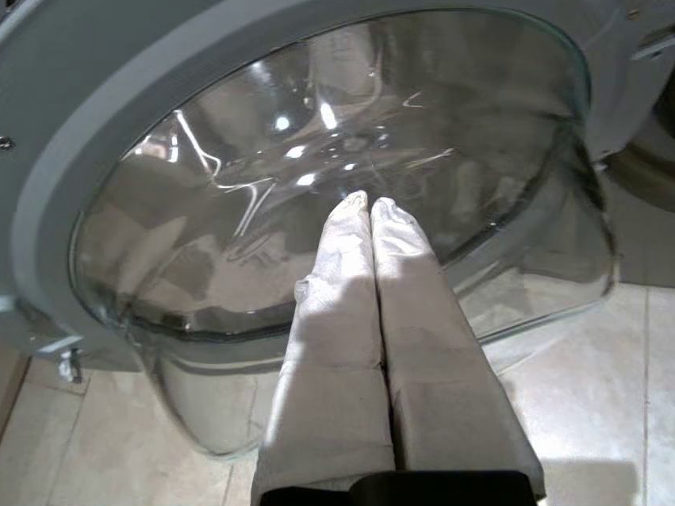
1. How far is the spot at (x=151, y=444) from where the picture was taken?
97.4cm
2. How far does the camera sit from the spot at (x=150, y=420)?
98.9cm
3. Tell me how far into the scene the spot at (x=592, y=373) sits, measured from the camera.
89.1cm
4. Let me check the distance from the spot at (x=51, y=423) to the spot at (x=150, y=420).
22.0cm
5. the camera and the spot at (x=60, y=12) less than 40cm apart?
Yep
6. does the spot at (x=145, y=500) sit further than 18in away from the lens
Yep
